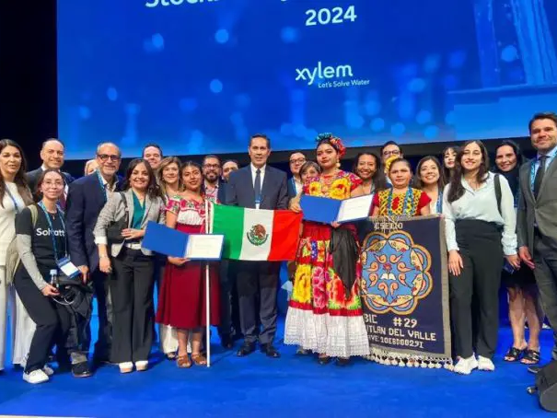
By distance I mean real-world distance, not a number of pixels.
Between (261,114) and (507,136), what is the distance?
293cm

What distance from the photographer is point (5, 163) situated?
3496mm

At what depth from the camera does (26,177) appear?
145 inches

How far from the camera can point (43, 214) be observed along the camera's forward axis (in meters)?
3.33

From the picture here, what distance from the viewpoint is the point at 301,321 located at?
356 centimetres

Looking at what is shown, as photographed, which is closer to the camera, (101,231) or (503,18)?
(101,231)

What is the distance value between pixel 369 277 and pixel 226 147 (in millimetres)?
3104

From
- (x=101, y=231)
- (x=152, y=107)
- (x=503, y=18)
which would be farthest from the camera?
(x=152, y=107)

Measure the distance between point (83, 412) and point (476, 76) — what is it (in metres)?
5.07

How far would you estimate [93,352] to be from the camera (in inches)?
160

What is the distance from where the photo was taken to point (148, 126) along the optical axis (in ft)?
20.5

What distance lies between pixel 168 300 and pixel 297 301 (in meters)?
0.99

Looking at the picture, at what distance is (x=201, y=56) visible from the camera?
6.04 meters

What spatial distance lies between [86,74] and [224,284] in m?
3.92

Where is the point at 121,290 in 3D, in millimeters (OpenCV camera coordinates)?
(-1158, 603, 3432)

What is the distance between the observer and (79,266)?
3.37 metres

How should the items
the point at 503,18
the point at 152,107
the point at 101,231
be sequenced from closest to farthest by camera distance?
the point at 101,231, the point at 503,18, the point at 152,107

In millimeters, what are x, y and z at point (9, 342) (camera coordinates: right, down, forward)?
(-2533, 1253, 4367)

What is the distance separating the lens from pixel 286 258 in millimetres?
3686

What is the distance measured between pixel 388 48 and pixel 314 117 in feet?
3.90

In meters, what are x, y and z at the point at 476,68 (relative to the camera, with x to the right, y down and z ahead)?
(2.27, -1.61, 5.32)

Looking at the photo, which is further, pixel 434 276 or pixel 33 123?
pixel 33 123

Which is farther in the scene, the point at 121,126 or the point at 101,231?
the point at 121,126
